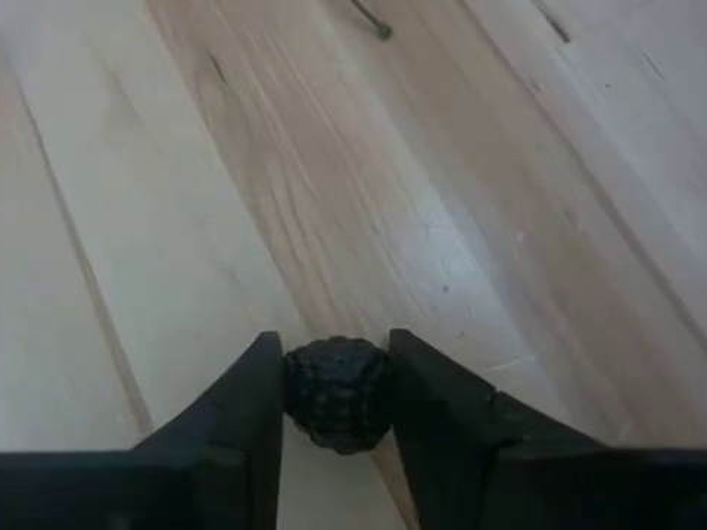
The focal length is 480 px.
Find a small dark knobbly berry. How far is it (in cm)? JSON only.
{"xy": [338, 370], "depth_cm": 9.5}
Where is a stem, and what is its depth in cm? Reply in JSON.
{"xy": [383, 30], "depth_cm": 12.8}
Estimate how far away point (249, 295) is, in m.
0.119
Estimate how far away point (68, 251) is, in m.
0.127
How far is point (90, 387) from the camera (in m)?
0.120
